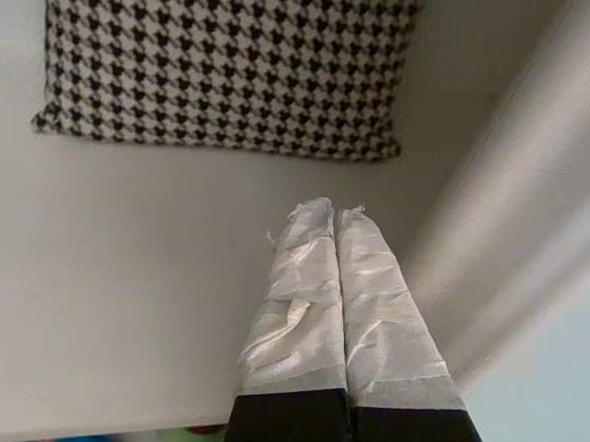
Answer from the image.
### the depth at the houndstooth cushion near <232, 52>?
[1] 107 cm [2] 67 cm
2

### please estimate depth for the point at <76, 94>
[1] 14 cm [2] 6 cm [3] 30 cm [4] 65 cm
4

### How far apart are the houndstooth cushion near <232, 52> and the point at <317, 31> in real space, point to point?
[1] 17 cm [2] 11 cm
2

### Tell me how far into the scene the point at <25, 107> sits, measured from the camera.
[1] 64 cm [2] 34 cm
1

